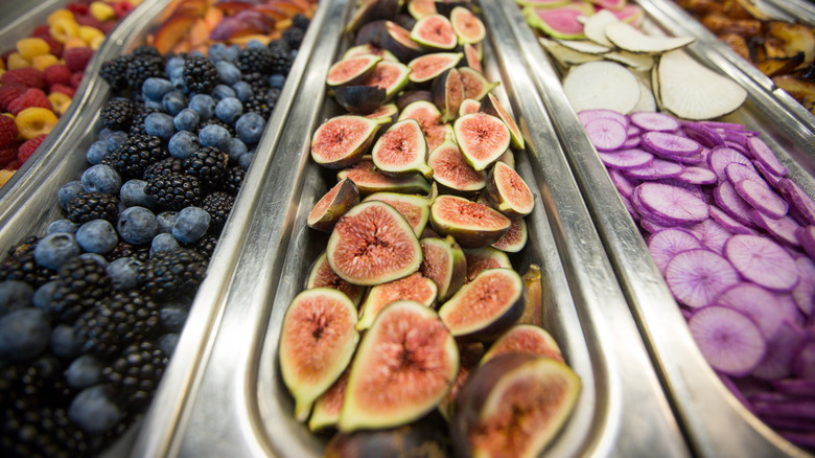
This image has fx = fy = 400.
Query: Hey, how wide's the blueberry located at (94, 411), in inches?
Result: 0.6 inches
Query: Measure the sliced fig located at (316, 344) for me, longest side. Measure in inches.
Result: 1.9 inches
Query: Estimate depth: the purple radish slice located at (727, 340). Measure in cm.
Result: 13.8 centimetres
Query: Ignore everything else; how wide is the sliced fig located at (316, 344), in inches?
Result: 1.0 inches
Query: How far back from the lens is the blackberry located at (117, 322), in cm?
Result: 13.7 centimetres
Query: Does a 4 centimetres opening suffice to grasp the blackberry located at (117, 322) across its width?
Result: Yes
